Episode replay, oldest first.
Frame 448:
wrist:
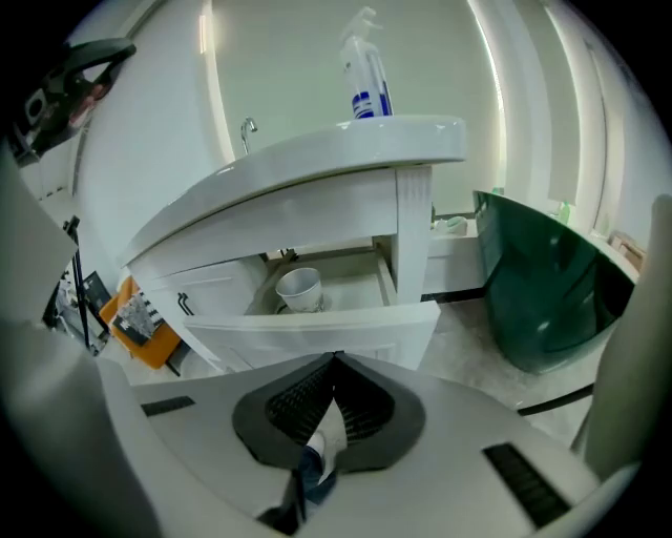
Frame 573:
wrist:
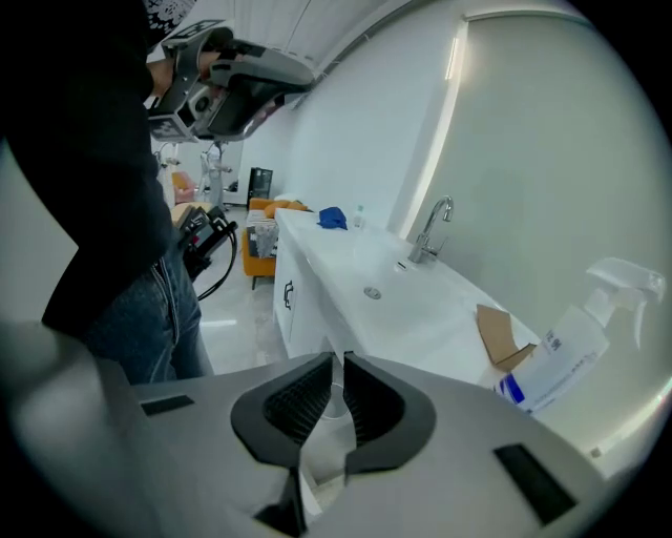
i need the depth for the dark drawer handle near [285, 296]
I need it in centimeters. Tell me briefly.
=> Depth: 64.5 cm.
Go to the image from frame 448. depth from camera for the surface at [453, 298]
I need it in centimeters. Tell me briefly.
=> Depth: 80.0 cm.
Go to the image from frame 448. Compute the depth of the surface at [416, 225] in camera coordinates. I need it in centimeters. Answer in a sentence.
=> The surface at [416, 225] sits about 21.9 cm away.
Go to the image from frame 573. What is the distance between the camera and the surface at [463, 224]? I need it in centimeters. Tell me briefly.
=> About 58.5 cm.
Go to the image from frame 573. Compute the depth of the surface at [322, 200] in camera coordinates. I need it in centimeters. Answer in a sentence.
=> I'd estimate 145.4 cm.
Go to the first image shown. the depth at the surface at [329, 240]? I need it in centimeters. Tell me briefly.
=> Roughly 24.6 cm.
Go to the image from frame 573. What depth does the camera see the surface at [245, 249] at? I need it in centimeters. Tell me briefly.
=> Close to 109.9 cm.
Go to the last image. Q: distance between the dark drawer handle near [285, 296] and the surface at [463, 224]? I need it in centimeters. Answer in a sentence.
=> It comes to 86.3 cm.
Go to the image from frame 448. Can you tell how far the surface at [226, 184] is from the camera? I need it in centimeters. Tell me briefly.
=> About 16.5 cm from the camera.
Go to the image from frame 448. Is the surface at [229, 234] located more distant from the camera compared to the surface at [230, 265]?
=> no
